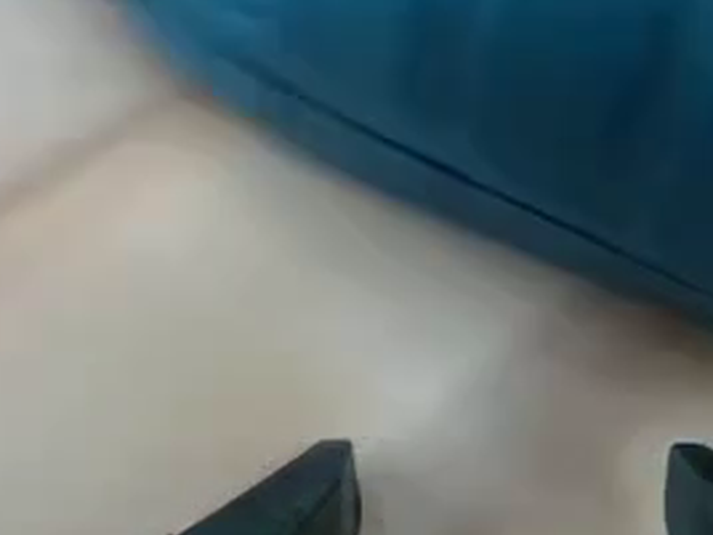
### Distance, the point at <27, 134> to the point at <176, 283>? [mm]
approximately 29 mm

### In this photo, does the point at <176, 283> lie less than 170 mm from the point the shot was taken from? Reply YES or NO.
YES

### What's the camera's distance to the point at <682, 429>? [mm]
approximately 129 mm

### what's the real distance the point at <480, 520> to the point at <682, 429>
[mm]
approximately 35 mm

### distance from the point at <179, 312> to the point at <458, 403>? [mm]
approximately 42 mm

